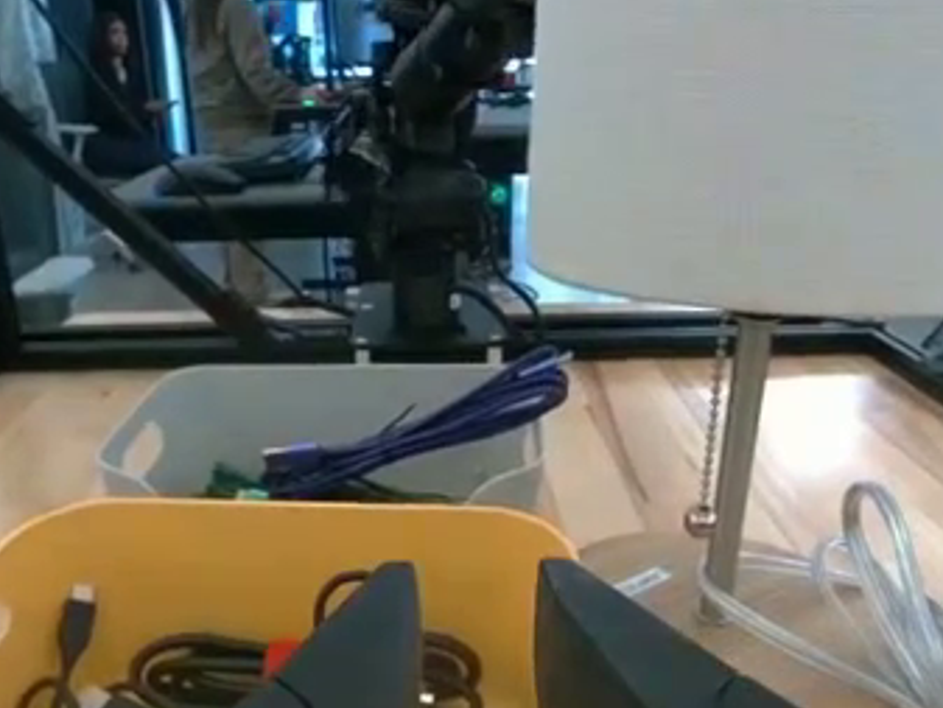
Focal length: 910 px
- gripper translation to the lamp shade located at (815, 96): Right: 9.2 centimeters, then up: 5.8 centimeters, then forward: 14.0 centimeters
- jaw tip to the grey bin located at (219, 412) distance: 40.3 centimeters
- the yellow bin located at (200, 566) forward separation from fingertips along the approach axis: 21.4 centimeters
